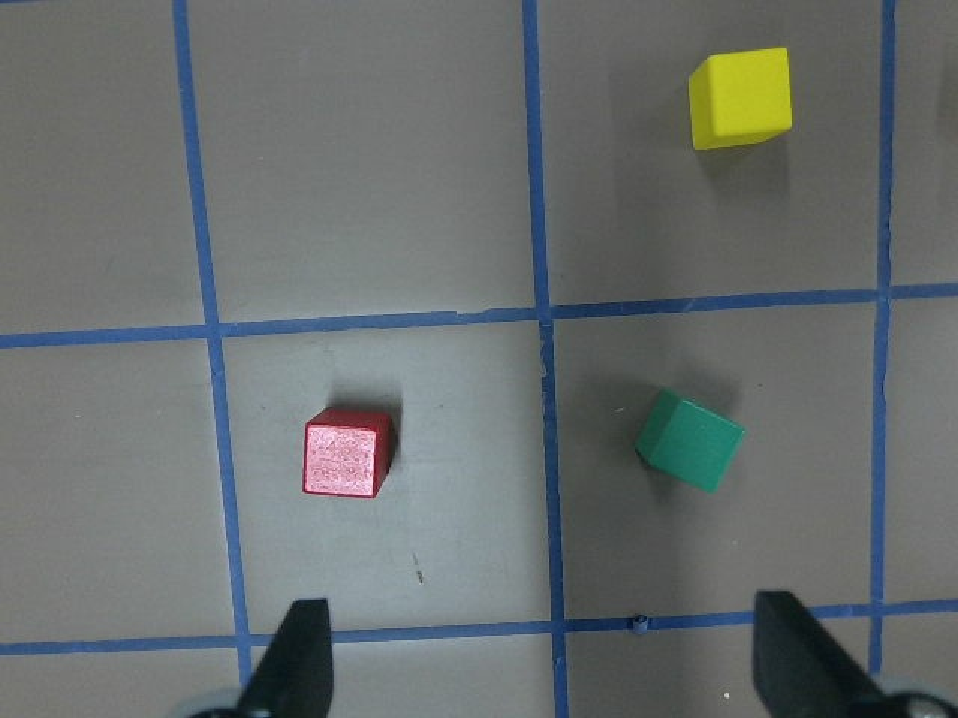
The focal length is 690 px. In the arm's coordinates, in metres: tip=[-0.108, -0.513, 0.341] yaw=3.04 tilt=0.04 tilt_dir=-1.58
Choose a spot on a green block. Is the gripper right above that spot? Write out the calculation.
Green block: at (686, 442)
Spot straight below the gripper: (505, 403)
Gap right in the picture ~ 0.120 m
Gap up in the picture ~ -0.022 m
Picture right, in the arm's axes = (cos(yaw), sin(yaw)) = (cos(3.04), sin(3.04)) = (-0.995, 0.101)
Picture up, in the arm's axes = (-sin(yaw), cos(yaw)) = (-0.101, -0.995)
Move = gap right * picture right + gap up * picture up = 0.120 * (-0.995, 0.101) + (-0.022) * (-0.101, -0.995) = (-0.117, 0.034) m
New position = tip + move = (-0.108, -0.513) + (-0.117, 0.034) = (-0.225, -0.479) m
Distance to move = sqrt((-0.117)**2 + 0.034**2) = 0.122 m
Lined up (within 0.02 m)? 0.122 >= 0.02, so no
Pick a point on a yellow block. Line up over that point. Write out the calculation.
Yellow block: at (740, 90)
Spot straight below the gripper: (505, 403)
Gap right in the picture ~ 0.150 m
Gap up in the picture ~ 0.203 m
Picture right, in the arm's axes = (cos(yaw), sin(yaw)) = (cos(3.04), sin(3.04)) = (-0.995, 0.101)
Picture up, in the arm's axes = (-sin(yaw), cos(yaw)) = (-0.101, -0.995)
Move = gap right * picture right + gap up * picture up = 0.150 * (-0.995, 0.101) + 0.203 * (-0.101, -0.995) = (-0.170, -0.187) m
New position = tip + move = (-0.108, -0.513) + (-0.170, -0.187) = (-0.278, -0.700) m
Distance to move = sqrt((-0.170)**2 + (-0.187)**2) = 0.253 m
Lined up before the move (within 0.02 m)? 0.253 >= 0.02, so no
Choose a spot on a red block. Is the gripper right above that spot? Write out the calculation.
Red block: at (348, 456)
Spot straight below the gripper: (505, 403)
Gap right in the picture ~ -0.107 m
Gap up in the picture ~ -0.028 m
Picture right, in the arm's axes = (cos(yaw), sin(yaw)) = (cos(3.04), sin(3.04)) = (-0.995, 0.101)
Picture up, in the arm's axes = (-sin(yaw), cos(yaw)) = (-0.101, -0.995)
Move = gap right * picture right + gap up * picture up = -0.107 * (-0.995, 0.101) + (-0.028) * (-0.101, -0.995) = (0.109, 0.017) m
New position = tip + move = (-0.108, -0.513) + (0.109, 0.017) = (0.001, -0.496) m
Distance to move = sqrt(0.109**2 + 0.017**2) = 0.110 m
Lined up (within 0.02 m)? 0.110 >= 0.02, so no
